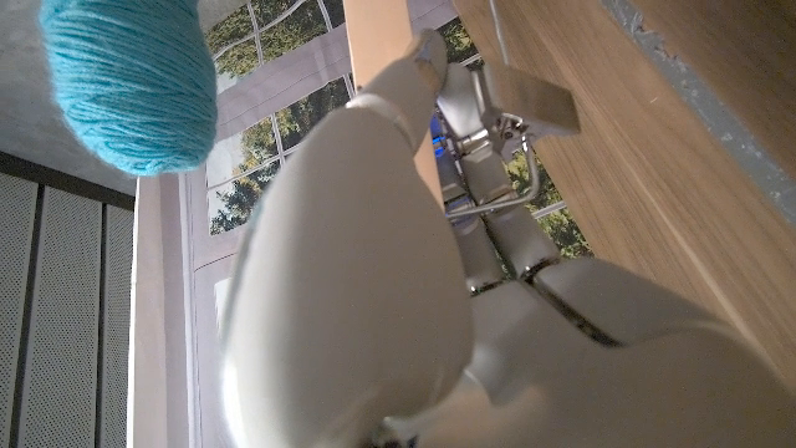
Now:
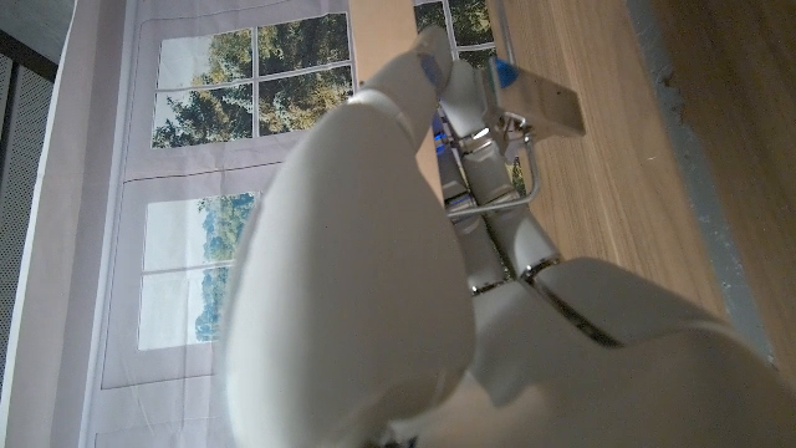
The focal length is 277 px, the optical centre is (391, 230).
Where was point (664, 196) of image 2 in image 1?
[679, 129]
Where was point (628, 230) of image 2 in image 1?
[658, 176]
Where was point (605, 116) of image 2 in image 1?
[597, 78]
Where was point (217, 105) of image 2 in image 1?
[254, 185]
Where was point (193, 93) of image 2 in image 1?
[235, 182]
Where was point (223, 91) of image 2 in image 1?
[257, 173]
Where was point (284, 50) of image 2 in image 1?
[299, 123]
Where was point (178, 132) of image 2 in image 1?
[228, 217]
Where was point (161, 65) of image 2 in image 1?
[207, 168]
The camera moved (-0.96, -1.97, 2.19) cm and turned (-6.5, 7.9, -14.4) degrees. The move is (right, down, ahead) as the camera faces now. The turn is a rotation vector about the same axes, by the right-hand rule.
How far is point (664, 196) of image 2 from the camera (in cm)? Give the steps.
In image 1: (679, 129)
Lens distortion: small, but non-square pixels can throw off triangulation
Estimated depth: about 23.7 cm
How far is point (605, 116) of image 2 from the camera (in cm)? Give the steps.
In image 1: (597, 78)
Lens distortion: small, but non-square pixels can throw off triangulation
Estimated depth: about 29.0 cm
